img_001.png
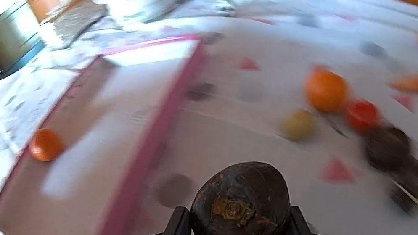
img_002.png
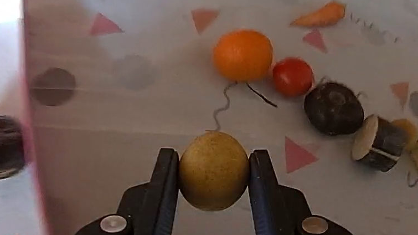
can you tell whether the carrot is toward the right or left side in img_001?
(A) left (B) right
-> B
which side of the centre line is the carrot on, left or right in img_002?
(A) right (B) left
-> A
